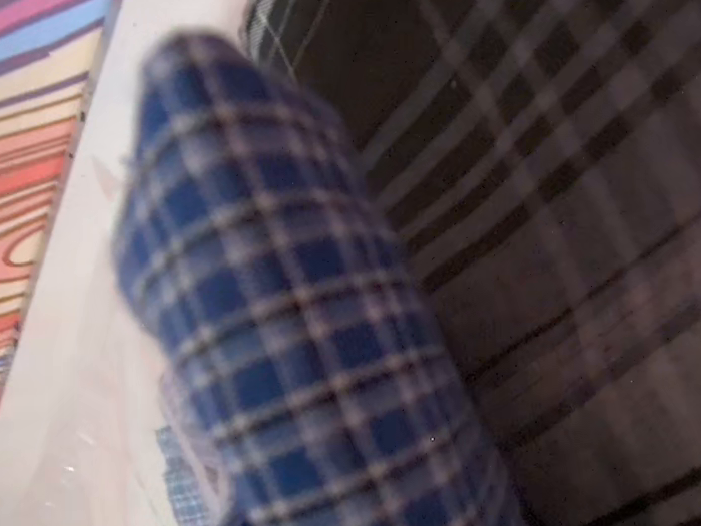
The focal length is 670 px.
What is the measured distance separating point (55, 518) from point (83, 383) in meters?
0.123

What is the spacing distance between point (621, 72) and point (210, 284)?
2.34 inches

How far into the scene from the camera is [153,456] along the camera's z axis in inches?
12.12

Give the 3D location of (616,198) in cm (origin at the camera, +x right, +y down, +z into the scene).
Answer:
(3.6, -0.8, 8.8)

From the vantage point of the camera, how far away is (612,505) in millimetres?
89

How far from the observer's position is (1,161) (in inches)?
14.48

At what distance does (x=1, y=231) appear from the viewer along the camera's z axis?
41.0 cm

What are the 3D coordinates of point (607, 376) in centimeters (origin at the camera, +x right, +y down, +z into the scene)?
(3.6, 1.5, 8.9)

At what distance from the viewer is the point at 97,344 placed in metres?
0.337

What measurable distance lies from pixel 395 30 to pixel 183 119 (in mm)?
63

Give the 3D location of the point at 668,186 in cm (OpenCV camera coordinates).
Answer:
(4.1, -0.9, 8.2)

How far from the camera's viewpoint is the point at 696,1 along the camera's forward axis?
8.1 cm

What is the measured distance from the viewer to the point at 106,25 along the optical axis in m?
0.311

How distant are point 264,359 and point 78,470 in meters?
0.363

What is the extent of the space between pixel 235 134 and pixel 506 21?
2.13 inches

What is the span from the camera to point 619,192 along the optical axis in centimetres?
8.8

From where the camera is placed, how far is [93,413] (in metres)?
0.355
